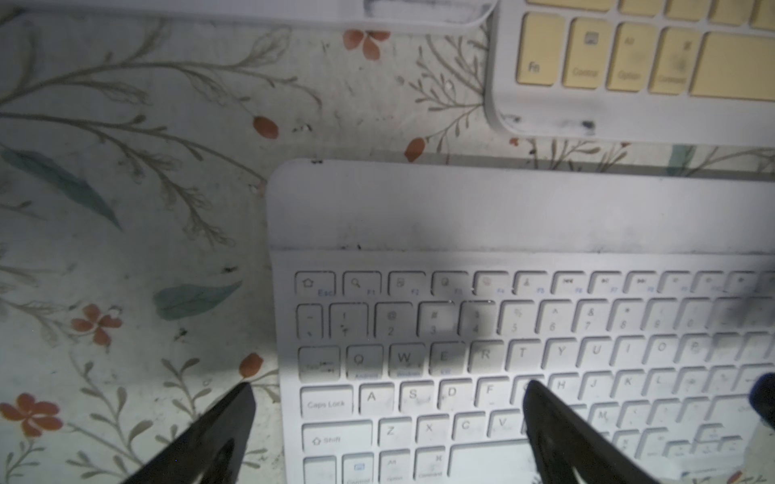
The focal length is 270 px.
- Q: lateral offset of the yellow-keyed keypad seen at (x=654, y=62) from the end effector's fingertips. Measure in millimetres.
- Just about 93 millimeters right.
- How far in front of the tool tip does the yellow-keyed keypad seen at (x=654, y=62) sit along the gripper's axis, ignoring sideways offset in millimetres?
- Still 47 millimeters.
